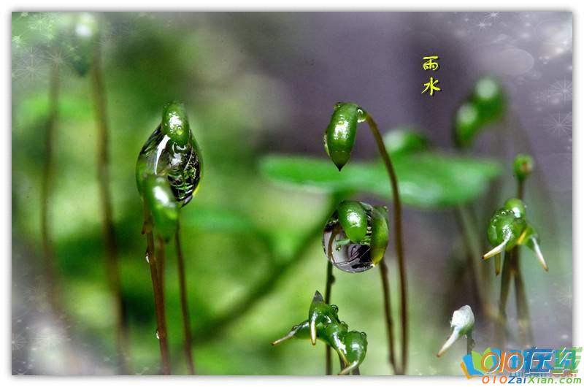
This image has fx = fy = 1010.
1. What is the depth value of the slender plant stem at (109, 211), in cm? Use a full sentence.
The slender plant stem at (109, 211) is at a depth of 7.2 cm.
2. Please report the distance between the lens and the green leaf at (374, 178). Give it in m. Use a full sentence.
The camera sees the green leaf at (374, 178) at a depth of 0.071 m.
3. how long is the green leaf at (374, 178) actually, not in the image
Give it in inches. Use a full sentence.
Lengthwise, the green leaf at (374, 178) comes in at around 0.7 in.
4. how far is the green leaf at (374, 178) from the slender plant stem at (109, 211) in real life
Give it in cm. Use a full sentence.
Going straight from the slender plant stem at (109, 211) to the green leaf at (374, 178) covers 1.9 cm.
